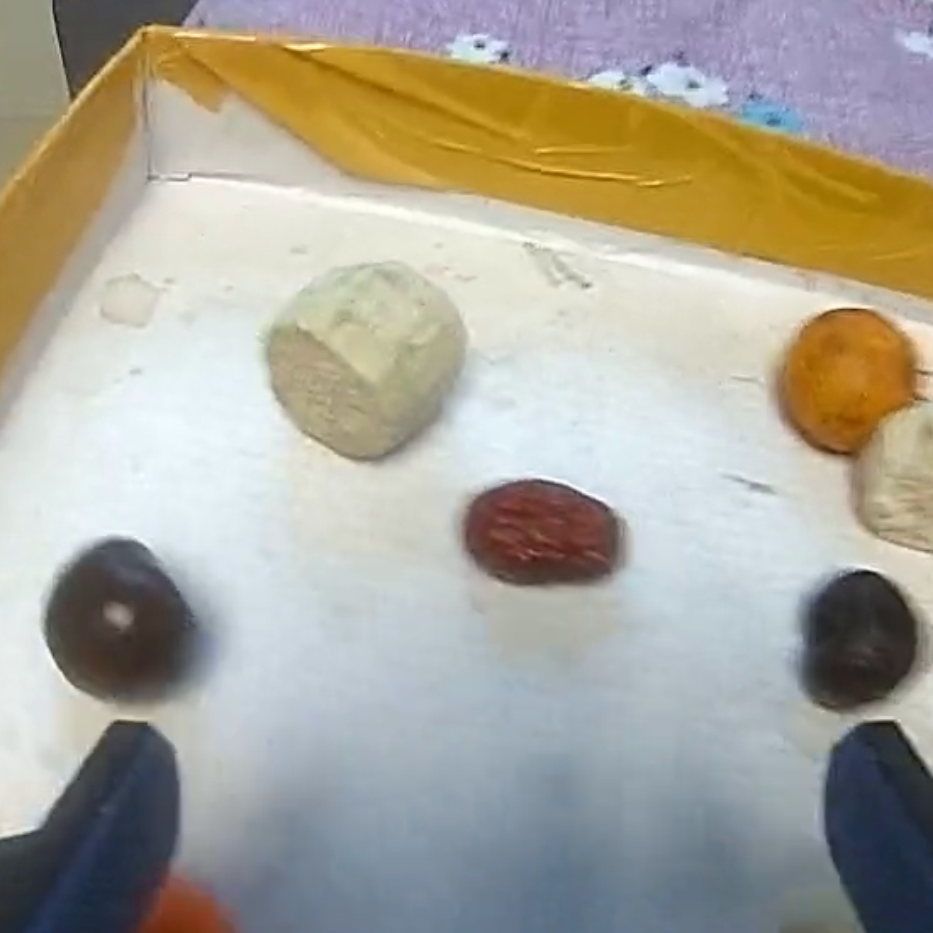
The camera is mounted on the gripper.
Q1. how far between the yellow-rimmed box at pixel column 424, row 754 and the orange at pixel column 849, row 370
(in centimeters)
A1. Best guess: 11.6 centimetres.

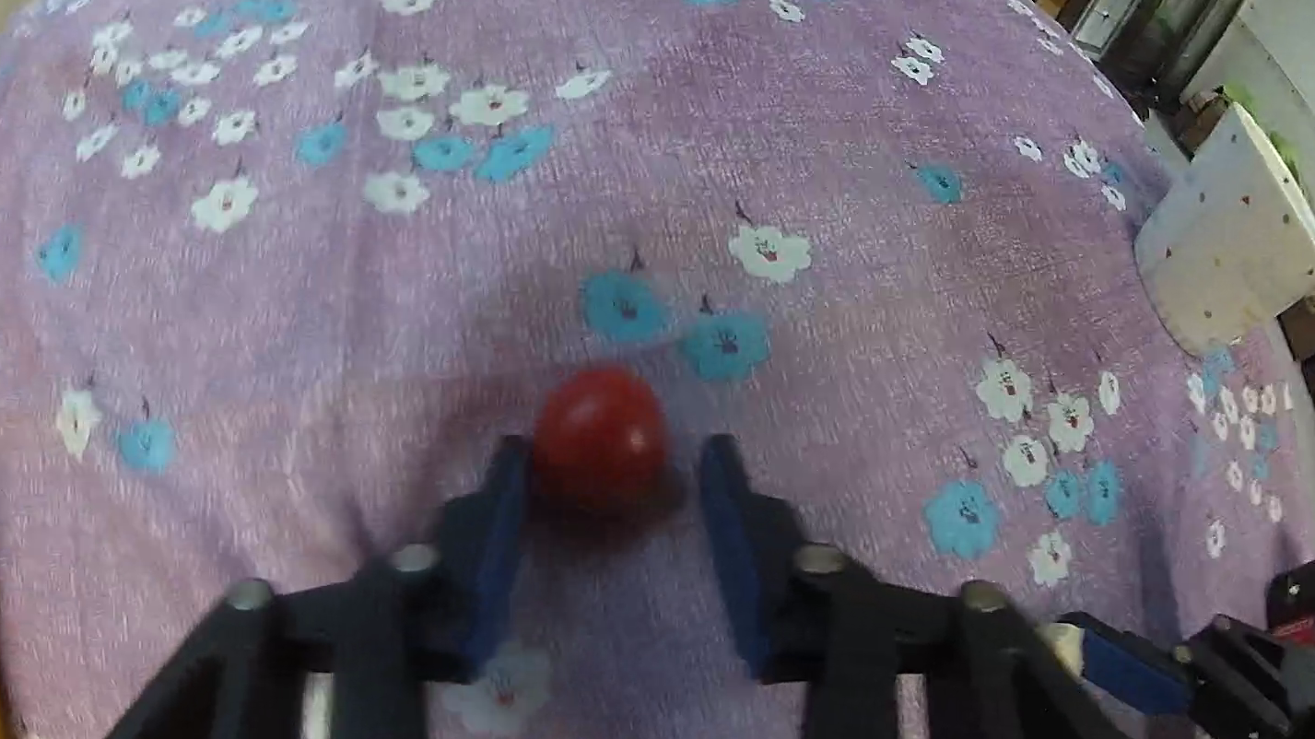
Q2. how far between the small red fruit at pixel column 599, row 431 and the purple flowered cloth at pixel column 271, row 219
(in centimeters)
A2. Best guess: 12.7 centimetres.

